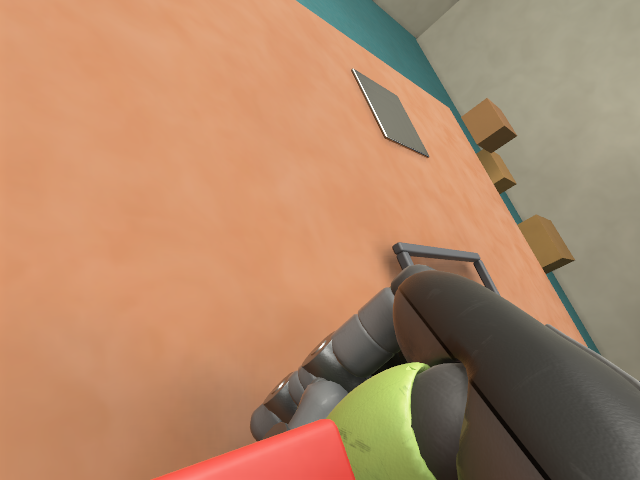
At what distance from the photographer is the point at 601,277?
4564mm

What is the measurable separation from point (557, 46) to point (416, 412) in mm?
5956

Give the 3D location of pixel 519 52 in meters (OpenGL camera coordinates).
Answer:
(2.308, 2.169, -5.250)

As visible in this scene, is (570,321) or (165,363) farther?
(570,321)

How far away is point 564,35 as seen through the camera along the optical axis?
4954 millimetres

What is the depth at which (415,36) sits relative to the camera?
6168 millimetres

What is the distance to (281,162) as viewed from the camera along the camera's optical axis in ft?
1.00

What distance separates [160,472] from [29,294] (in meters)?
0.07

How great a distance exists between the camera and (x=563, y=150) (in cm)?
487.5

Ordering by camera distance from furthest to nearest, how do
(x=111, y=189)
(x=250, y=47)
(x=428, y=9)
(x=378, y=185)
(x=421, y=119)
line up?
(x=428, y=9) → (x=421, y=119) → (x=378, y=185) → (x=250, y=47) → (x=111, y=189)

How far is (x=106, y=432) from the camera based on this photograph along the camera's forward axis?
0.14 metres

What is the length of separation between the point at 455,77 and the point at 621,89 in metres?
1.84

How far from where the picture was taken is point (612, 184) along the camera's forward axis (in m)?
4.56

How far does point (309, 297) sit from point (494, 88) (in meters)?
5.86

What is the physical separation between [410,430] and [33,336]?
0.12 metres

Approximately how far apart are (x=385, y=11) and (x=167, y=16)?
600.4 cm

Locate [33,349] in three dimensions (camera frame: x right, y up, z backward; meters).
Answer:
(-0.090, -0.034, -0.142)

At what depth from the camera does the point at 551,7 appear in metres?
5.06

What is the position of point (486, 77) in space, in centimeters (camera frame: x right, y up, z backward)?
(201.1, 196.2, -548.0)

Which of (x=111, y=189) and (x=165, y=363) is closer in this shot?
(x=165, y=363)

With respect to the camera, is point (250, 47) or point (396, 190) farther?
point (396, 190)

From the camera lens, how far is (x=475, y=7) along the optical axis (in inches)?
221.91

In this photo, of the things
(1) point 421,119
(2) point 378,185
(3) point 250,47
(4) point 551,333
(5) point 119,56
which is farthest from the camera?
(1) point 421,119
